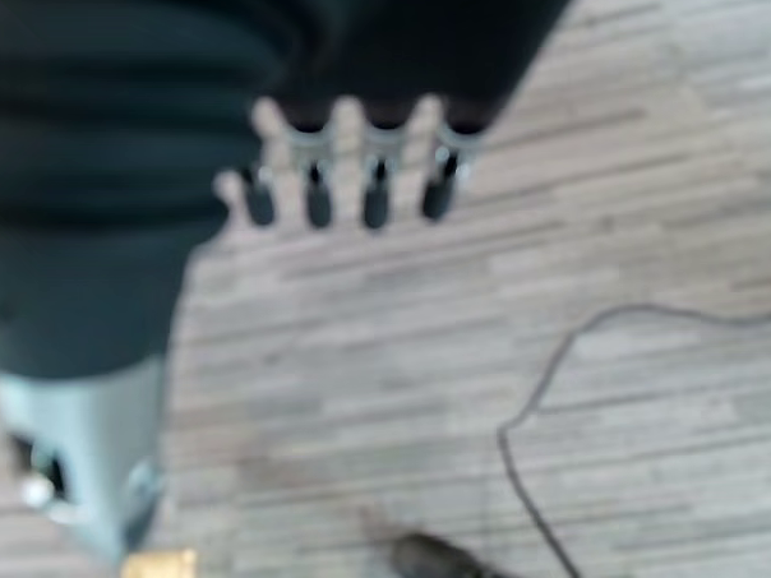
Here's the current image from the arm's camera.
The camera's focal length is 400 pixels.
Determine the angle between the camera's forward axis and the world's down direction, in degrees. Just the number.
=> 22
